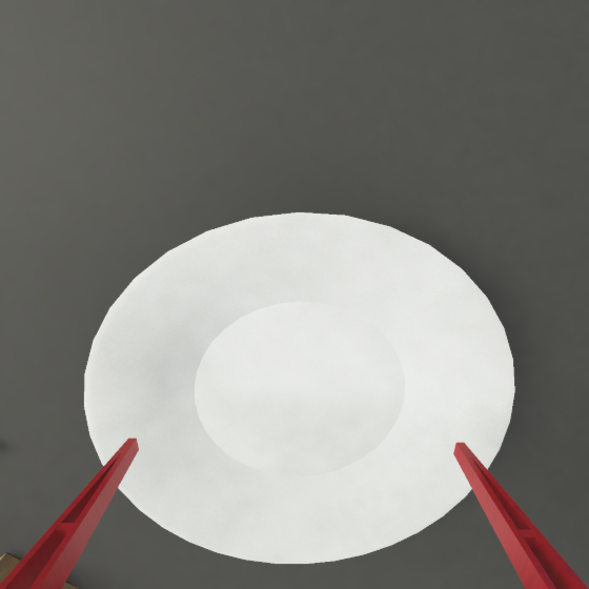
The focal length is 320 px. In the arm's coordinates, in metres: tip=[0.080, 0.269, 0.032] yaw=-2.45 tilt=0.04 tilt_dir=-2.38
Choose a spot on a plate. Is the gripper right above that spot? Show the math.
Plate: at (299, 387)
Going straight down, the gripper lands at: (293, 383)
Error right in the image ≈ 0.003 m
Error up in the image ≈ -0.003 m
Image right, in the arm's axes = (cos(yaw), sin(yaw)) = (cos(-2.45), sin(-2.45)) = (-0.770, -0.638)
Image up, in the arm's axes = (-sin(yaw), cos(yaw)) = (0.638, -0.770)
Move = error right × image right + error up × image up = 0.003 × (-0.770, -0.638) + (-0.003) × (0.638, -0.770) = (-0.004, 0.000) m
Target = tip + move = (0.080, 0.269) + (-0.004, 0.000) = (0.076, 0.269) m
Length of the move = √((-0.004)² + 0.000²) = 0.004 m
Lined up (within 0.02 m)? 0.004 < 0.02, so yes
